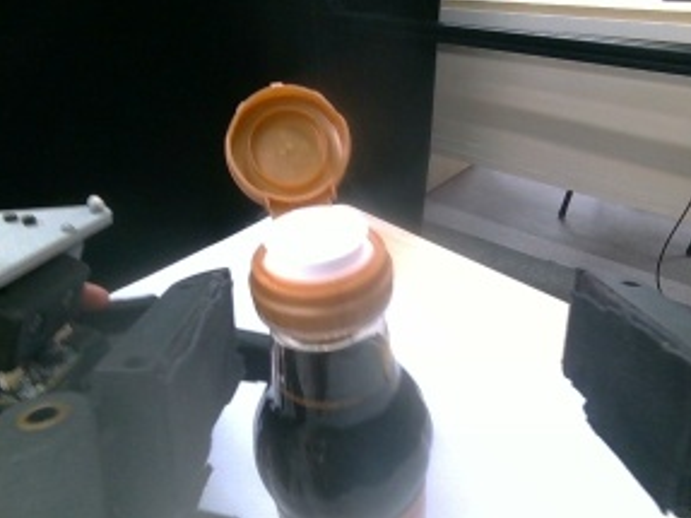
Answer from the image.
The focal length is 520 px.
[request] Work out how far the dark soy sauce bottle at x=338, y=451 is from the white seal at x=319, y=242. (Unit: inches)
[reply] 2.6 in
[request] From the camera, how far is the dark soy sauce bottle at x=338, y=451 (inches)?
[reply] 6.1 in
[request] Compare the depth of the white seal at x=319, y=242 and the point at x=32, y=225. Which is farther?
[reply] The point at x=32, y=225
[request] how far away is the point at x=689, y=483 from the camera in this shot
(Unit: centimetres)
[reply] 7.1 cm
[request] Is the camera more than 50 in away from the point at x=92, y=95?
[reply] No
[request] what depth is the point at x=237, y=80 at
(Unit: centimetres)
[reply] 106.9 cm
